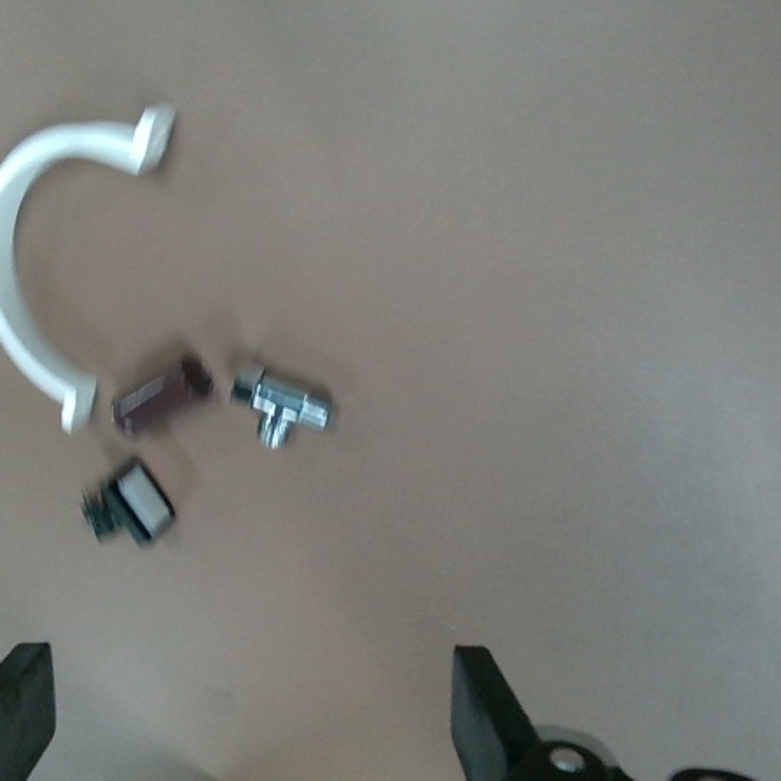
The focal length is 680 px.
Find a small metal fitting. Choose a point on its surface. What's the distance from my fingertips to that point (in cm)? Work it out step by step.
Where the fingertips would meet: pixel (253, 682), depth ~ 16.4 cm
Small metal fitting: pixel (287, 402), depth ~ 39.0 cm
Ahead = object depth - fingertip depth = 39.0 - 16.4 = 22.6 cm
Right of the fingertips ~ 0.6 cm
Down from the fingertips ~ -7.6 cm
Straight-line distance = sqrt(ahead**2 + right**2 + down**2) = sqrt(22.6**2 + 0.6**2 + (-7.6)**2) = 23.9 cm
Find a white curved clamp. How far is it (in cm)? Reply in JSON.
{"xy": [133, 149], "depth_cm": 35.6}
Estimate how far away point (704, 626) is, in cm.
39.2
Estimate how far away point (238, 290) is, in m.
0.391
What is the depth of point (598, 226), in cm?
32.6
